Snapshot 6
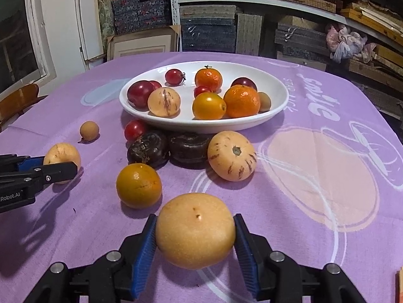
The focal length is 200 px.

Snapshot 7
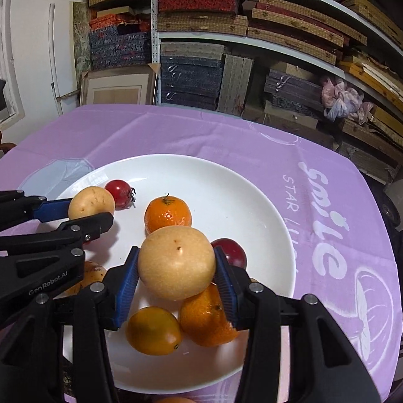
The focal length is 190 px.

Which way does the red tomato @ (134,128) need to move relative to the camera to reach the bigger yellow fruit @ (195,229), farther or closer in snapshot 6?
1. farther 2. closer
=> 2. closer
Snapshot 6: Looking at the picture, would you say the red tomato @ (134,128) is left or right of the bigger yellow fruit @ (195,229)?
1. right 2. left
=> 2. left
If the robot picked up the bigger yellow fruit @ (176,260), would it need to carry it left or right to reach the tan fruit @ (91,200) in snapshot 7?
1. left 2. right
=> 1. left
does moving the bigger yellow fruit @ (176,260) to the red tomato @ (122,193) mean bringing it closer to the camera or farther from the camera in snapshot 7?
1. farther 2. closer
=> 1. farther
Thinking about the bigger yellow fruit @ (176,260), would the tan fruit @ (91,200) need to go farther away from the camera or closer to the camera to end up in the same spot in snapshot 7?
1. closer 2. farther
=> 1. closer
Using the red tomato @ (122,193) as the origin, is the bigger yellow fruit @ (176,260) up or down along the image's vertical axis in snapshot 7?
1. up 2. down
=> 2. down
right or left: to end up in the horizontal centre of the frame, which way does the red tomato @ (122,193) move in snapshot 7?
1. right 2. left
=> 1. right
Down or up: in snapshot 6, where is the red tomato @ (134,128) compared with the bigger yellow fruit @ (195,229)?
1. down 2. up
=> 2. up
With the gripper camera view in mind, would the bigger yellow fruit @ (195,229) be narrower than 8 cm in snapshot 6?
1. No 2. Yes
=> 2. Yes
